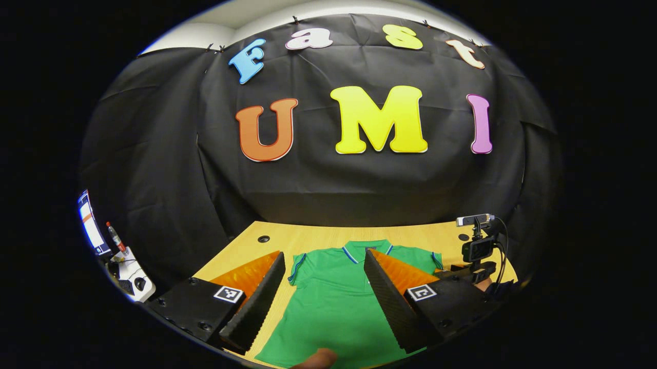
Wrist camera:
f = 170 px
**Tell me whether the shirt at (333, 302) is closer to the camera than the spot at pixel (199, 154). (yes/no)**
Yes

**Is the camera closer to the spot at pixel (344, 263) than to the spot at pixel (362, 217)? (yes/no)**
Yes

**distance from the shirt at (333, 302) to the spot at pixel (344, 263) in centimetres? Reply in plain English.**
Just about 16.3 centimetres.

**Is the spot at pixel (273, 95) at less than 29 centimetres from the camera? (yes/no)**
No

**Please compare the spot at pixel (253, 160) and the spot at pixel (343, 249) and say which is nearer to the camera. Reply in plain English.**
The spot at pixel (343, 249) is the nearer one.

